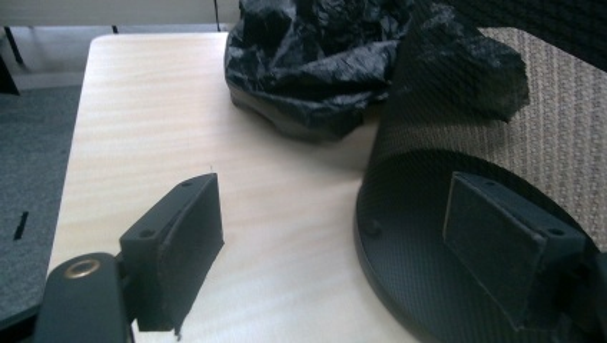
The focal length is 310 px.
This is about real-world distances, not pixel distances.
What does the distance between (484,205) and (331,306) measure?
0.154 meters

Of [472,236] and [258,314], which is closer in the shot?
[472,236]

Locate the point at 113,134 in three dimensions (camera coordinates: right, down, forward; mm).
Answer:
(-176, -34, 285)

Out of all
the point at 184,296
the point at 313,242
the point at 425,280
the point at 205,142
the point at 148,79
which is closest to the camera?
the point at 184,296

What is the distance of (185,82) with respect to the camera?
0.359 metres

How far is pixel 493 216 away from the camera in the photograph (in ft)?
0.250

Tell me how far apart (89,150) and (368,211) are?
24.1 cm

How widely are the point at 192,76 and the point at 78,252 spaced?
23.6 centimetres

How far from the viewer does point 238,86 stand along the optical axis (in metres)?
0.276

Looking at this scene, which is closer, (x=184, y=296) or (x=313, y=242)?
(x=184, y=296)

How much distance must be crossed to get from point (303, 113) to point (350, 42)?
160 mm

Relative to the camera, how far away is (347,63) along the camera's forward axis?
0.258 m

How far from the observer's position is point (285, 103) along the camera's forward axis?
256 millimetres

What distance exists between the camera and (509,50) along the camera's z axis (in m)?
0.131

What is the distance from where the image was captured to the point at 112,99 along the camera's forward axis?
0.321 meters

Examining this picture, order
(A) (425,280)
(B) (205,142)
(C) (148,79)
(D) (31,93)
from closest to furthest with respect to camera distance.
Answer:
(A) (425,280) < (B) (205,142) < (C) (148,79) < (D) (31,93)

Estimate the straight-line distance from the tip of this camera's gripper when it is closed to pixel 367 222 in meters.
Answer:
0.114

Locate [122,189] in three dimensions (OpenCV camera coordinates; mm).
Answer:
(-144, 14, 245)

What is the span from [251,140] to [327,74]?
100 millimetres

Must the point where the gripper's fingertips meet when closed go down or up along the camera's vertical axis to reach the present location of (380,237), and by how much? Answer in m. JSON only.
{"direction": "down", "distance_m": 0.037}

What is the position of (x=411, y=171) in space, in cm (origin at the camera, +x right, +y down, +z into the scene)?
(6.3, 0.0, 18.1)

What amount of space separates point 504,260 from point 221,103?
31.5 cm

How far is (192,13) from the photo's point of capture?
1386mm

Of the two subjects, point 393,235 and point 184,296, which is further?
point 393,235

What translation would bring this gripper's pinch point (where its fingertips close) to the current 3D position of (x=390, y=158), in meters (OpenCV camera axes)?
(0.045, -0.015, 0.081)

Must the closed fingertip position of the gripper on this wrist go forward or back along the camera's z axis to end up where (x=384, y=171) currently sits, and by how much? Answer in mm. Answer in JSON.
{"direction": "forward", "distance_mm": 88}

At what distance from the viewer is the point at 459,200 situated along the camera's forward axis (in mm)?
89
